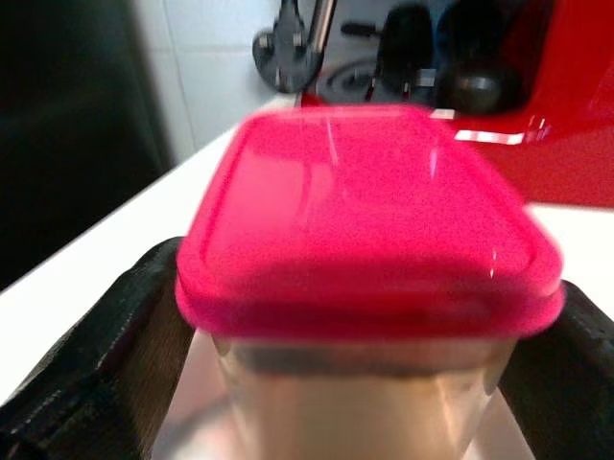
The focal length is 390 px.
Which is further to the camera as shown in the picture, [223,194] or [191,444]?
[191,444]

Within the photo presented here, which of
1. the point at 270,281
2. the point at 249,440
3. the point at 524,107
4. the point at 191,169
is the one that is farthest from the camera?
the point at 191,169

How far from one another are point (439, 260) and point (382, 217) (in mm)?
12

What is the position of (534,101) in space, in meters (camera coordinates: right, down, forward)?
(0.106, -0.057, 0.179)

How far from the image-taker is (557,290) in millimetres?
65

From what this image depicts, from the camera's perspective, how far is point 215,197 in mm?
73

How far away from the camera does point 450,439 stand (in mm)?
78

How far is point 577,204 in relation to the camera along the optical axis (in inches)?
7.51

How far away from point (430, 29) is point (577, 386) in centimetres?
32.6

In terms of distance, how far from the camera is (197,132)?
1.667ft

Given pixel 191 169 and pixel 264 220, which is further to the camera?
pixel 191 169

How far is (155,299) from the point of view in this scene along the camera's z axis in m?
0.07

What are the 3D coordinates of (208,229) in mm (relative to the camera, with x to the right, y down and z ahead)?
(-17, 1, 65)

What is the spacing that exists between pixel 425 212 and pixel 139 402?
58 mm

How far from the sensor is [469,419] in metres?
0.08

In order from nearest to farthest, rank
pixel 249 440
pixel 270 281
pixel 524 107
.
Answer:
1. pixel 270 281
2. pixel 249 440
3. pixel 524 107

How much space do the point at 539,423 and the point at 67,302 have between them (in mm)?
159

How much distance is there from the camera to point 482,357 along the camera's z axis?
67 millimetres

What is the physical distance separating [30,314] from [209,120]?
38.6cm

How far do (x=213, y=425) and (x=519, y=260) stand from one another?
0.09 meters

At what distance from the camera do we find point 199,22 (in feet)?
1.41

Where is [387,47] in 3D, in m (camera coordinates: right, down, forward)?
(0.070, -0.155, 0.339)

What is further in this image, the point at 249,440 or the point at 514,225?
the point at 249,440
